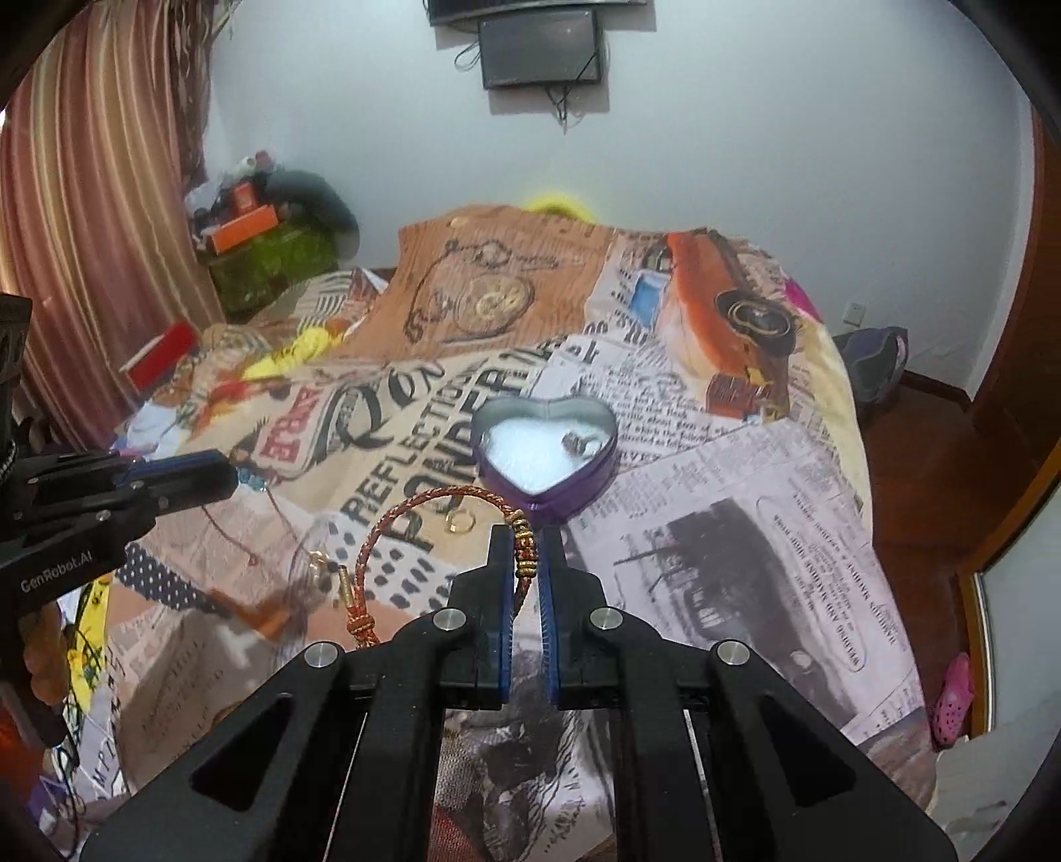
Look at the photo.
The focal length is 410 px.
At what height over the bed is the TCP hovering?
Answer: about 0.090 m
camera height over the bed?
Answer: about 0.202 m
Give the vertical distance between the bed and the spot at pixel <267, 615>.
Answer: about 0.015 m
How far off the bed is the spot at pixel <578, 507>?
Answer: about 0.000 m
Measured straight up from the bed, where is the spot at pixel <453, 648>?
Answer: about 0.125 m
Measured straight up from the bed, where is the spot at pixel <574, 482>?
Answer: about 0.020 m
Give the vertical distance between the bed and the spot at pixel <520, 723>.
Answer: about 0.017 m
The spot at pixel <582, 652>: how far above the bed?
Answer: about 0.123 m
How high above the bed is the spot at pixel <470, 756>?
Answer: about 0.024 m
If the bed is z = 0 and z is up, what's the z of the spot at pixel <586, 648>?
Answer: about 0.122 m
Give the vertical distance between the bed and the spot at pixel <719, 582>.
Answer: about 0.000 m
